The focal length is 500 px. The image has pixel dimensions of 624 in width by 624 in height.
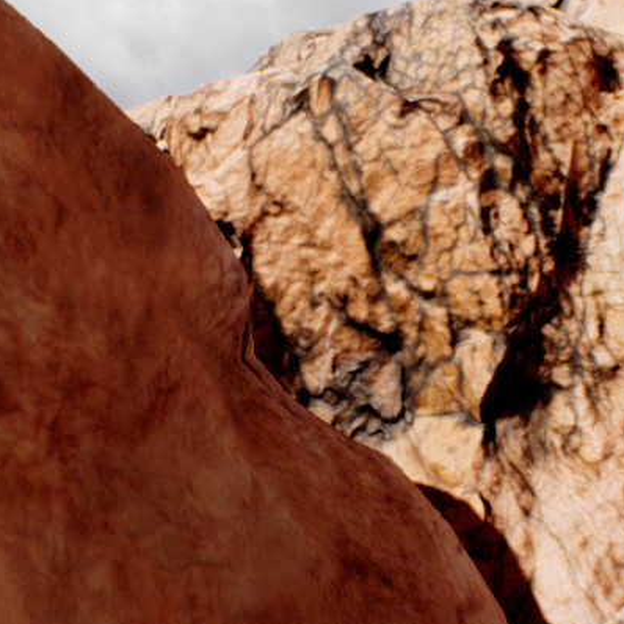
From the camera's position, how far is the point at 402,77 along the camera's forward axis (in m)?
21.0

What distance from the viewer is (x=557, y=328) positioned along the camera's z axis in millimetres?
18675

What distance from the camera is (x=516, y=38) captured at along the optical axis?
65.5 ft

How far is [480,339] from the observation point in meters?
18.5

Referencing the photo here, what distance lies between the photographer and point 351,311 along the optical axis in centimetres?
2080

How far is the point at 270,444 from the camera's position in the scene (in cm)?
339

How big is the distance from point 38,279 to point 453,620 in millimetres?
3516

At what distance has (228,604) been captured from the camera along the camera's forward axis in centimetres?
227

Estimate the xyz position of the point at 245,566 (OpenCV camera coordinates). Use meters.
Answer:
(-0.33, 1.27, 2.48)

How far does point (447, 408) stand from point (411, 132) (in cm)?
1070

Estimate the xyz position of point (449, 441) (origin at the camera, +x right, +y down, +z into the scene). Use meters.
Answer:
(5.11, 4.84, 18.55)

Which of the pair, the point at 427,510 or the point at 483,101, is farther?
the point at 483,101

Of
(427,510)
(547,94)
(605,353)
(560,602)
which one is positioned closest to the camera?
(427,510)

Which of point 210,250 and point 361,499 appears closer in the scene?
point 210,250

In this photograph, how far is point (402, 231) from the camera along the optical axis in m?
19.5

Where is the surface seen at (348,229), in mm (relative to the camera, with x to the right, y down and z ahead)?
(1489, -3310, 20333)

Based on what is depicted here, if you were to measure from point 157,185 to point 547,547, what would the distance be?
17.4 m

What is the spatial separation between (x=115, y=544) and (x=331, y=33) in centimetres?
7332

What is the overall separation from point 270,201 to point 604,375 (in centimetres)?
1478

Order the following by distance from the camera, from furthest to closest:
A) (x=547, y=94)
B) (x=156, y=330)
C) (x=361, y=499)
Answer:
(x=547, y=94)
(x=361, y=499)
(x=156, y=330)

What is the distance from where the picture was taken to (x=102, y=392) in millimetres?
2259

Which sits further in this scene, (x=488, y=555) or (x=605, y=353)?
(x=605, y=353)

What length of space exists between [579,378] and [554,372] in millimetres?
872
